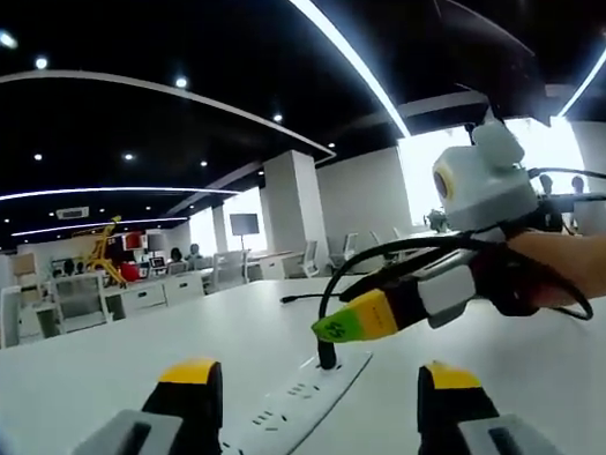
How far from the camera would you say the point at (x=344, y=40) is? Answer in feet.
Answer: 5.5 feet
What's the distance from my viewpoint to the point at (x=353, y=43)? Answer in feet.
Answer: 6.7 feet
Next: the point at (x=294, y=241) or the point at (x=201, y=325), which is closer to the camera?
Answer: the point at (x=201, y=325)
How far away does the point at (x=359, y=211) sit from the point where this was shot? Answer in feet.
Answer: 16.8 feet
